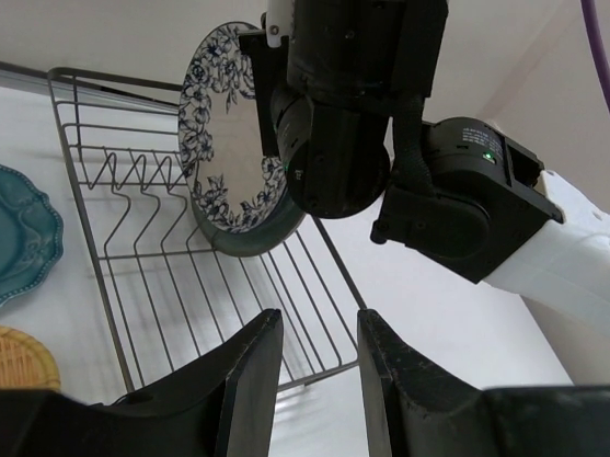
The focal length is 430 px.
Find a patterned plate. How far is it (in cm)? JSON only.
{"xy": [248, 213], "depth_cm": 46.8}
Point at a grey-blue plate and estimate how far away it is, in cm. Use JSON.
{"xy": [21, 225], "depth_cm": 44.0}
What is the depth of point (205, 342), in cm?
47.4
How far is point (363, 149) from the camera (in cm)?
21.4
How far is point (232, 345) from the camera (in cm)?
10.6
